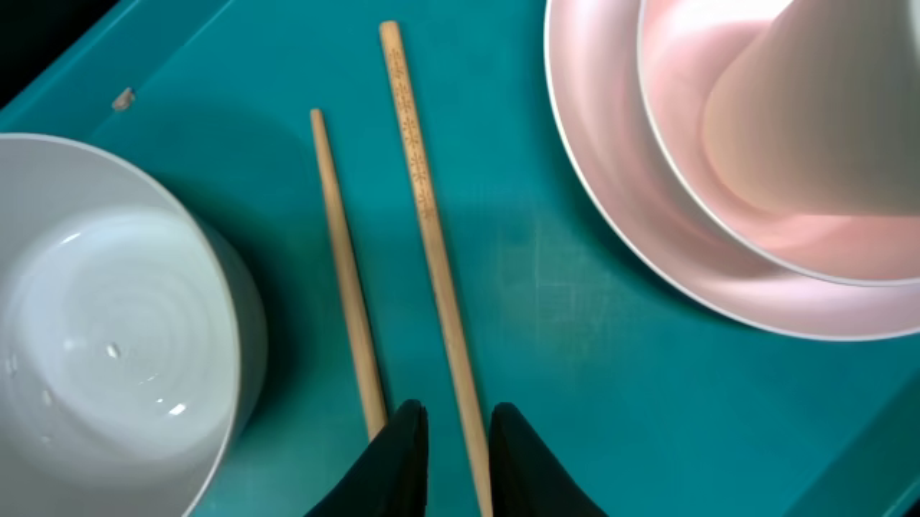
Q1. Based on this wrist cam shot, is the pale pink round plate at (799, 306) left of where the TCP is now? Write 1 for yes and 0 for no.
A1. 0

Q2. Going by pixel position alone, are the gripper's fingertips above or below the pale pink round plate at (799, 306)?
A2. below

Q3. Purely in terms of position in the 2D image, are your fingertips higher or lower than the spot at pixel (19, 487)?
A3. higher

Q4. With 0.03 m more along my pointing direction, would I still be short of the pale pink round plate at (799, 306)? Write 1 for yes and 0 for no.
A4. 1

